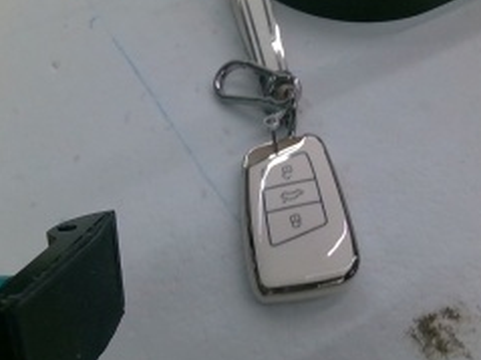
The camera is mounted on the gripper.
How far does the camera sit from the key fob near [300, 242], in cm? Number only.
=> 16.3
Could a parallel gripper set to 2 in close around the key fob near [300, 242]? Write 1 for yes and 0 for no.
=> 1
